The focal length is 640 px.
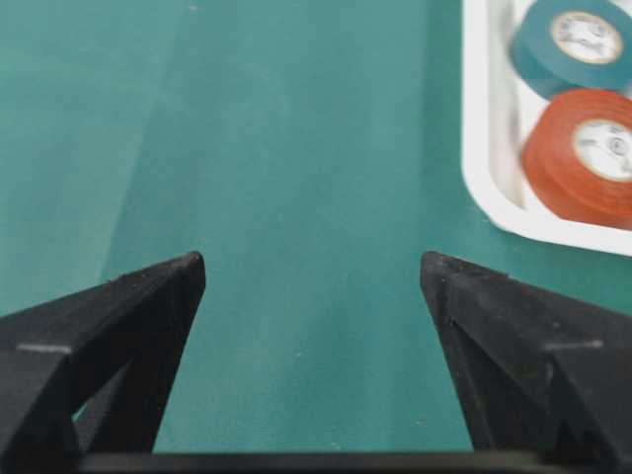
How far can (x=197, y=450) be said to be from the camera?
24.5 centimetres

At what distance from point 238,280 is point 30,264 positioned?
8.9 cm

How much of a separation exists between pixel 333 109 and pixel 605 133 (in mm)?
138

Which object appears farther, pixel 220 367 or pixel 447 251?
pixel 447 251

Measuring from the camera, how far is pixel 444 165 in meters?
0.321

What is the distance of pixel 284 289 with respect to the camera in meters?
0.281

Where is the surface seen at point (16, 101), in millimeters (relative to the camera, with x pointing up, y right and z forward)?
(71, -144, 311)

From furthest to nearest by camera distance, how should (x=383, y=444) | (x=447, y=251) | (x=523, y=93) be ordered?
1. (x=523, y=93)
2. (x=447, y=251)
3. (x=383, y=444)

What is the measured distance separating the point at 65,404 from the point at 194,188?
220 mm

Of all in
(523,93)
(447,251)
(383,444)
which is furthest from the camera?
(523,93)

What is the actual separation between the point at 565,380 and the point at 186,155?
0.250 metres

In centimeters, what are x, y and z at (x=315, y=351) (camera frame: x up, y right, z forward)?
(-4.4, 0.2, 26.9)

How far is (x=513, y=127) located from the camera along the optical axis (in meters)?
0.334

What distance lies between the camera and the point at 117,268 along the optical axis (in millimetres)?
277

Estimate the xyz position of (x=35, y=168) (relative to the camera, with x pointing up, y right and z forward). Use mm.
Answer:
(36, -128, 295)

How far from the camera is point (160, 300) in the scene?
124 millimetres

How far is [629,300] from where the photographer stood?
11.68 inches

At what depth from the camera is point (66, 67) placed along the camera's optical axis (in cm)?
32.4

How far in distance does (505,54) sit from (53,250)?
10.13 inches

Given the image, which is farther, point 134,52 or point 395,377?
point 134,52

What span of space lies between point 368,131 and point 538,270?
0.350 feet

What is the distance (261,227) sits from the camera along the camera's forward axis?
29.4 cm

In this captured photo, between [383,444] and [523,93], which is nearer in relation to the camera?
[383,444]
